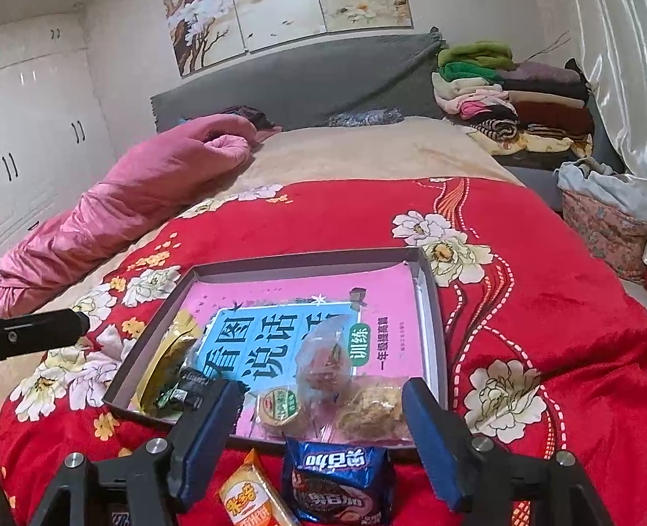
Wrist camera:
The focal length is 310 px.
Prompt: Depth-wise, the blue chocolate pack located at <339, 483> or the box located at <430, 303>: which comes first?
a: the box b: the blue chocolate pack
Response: b

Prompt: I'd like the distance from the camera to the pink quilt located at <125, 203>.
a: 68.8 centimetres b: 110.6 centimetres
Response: a

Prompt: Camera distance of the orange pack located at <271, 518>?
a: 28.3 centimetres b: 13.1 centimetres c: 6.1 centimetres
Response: b

